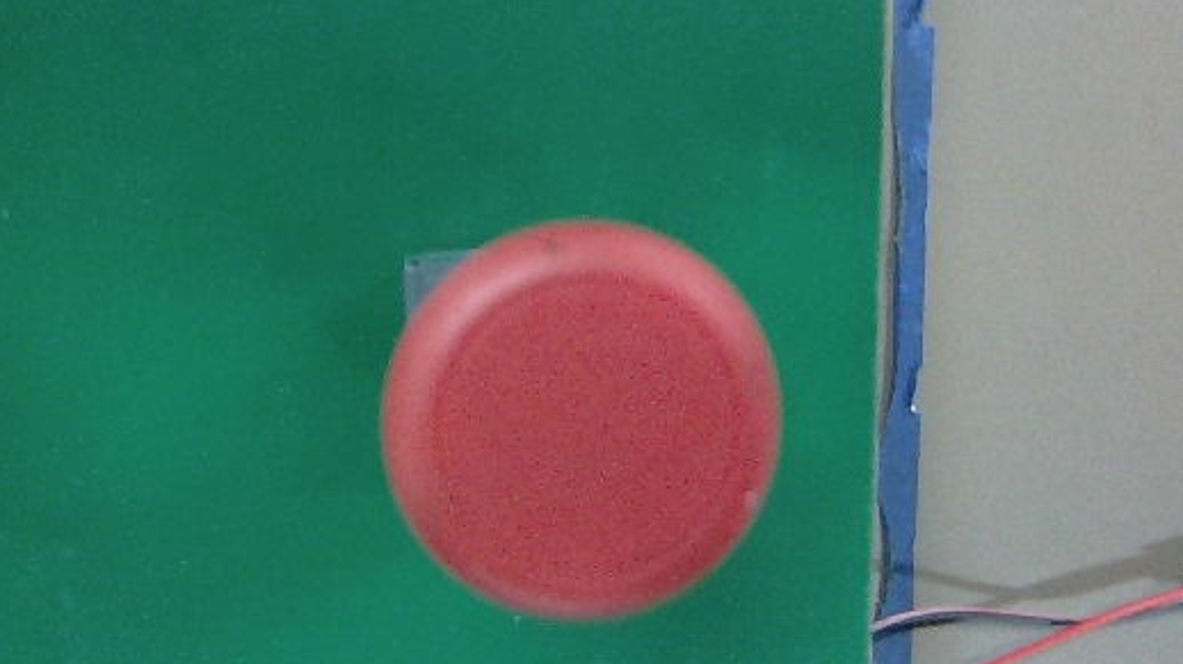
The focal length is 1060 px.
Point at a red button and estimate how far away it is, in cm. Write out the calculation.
Location: (583, 414)
Edge pixels: (384, 419), (779, 419)
Span in the image = 779 - 384 = 395 px
True span: about 5.8 cm
Depth = focal length * true span / span in the image = 1060 * 5.8 / 395 = 15.6 cm
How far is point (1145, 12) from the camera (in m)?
0.245
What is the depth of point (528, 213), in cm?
16.9
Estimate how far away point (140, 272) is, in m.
0.164
